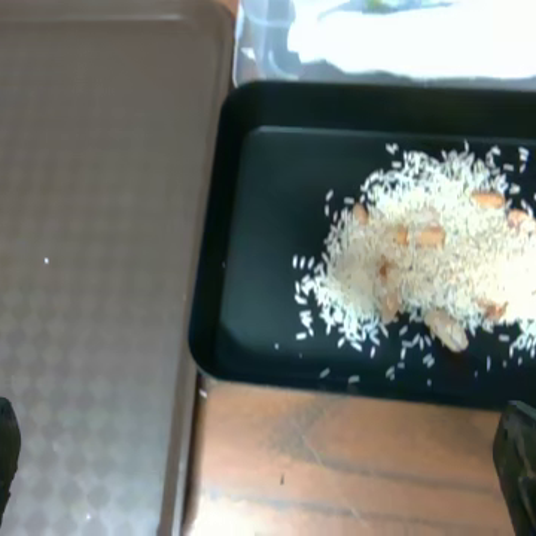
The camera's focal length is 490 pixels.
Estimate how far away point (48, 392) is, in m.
0.299
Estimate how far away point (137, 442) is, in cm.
28.6
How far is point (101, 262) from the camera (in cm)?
32.0
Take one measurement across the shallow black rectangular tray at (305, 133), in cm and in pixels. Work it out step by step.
Actual size ≈ 18.7 cm
Edges: (454, 404), (488, 91)
Apparent size = √((488 − 454)² + (404 − 91)²) = 315 px
